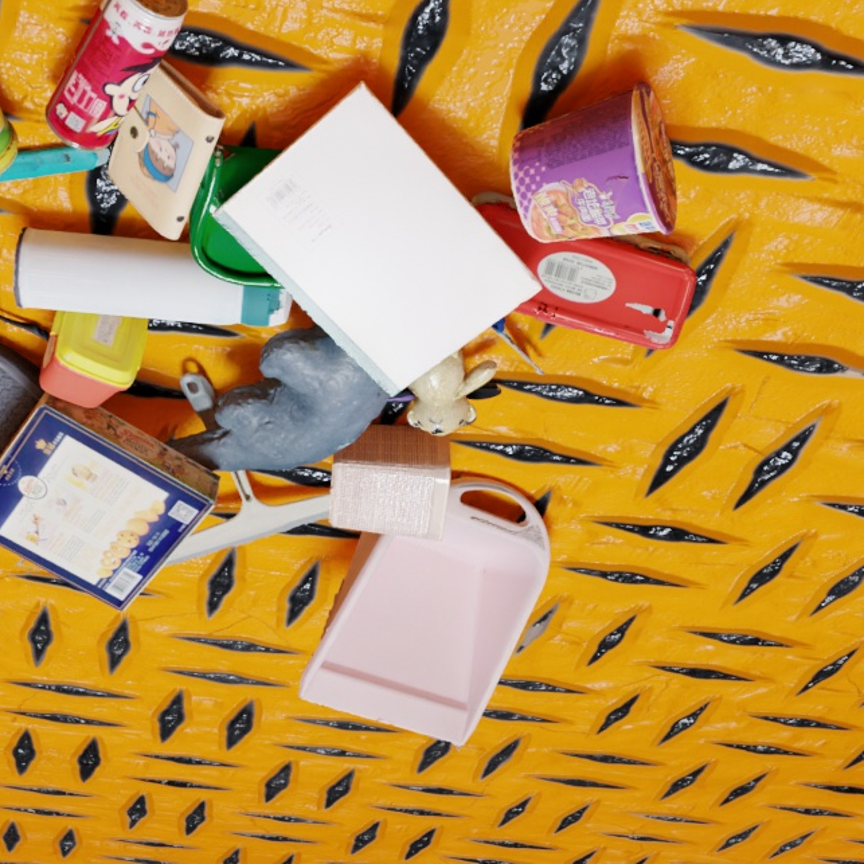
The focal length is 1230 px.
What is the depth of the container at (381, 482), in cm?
119.8
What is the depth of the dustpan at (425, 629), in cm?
130.1
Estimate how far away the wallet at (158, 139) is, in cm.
90.6
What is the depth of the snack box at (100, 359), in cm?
107.2
